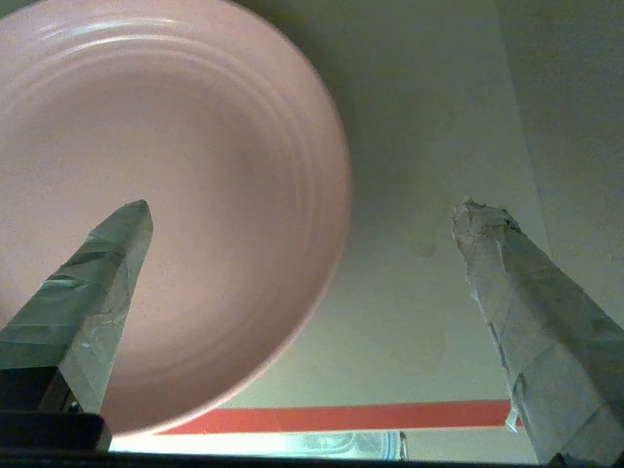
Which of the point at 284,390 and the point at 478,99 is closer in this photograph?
the point at 284,390

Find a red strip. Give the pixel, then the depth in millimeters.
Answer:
(342, 416), 175 millimeters

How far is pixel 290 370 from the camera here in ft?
0.59

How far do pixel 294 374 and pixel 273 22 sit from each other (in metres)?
0.19

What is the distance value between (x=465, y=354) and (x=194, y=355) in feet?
0.38

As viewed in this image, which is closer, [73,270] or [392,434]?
[73,270]

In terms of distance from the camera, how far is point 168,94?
0.21 metres

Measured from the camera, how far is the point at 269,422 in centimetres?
17.3

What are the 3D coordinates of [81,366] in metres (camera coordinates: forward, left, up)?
(0.077, 0.045, -0.026)

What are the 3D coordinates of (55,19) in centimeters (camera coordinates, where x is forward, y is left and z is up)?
(19.9, 13.0, 10.9)

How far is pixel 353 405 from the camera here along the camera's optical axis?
0.18 m

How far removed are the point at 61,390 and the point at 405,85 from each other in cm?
21.0

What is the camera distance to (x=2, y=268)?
0.18m

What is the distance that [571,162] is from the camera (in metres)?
0.21

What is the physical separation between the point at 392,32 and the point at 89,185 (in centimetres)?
18.2

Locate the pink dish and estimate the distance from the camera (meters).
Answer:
(115, 162), 0.199 meters

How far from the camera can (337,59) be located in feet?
0.75

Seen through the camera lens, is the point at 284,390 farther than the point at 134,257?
Yes

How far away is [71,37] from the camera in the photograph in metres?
0.20
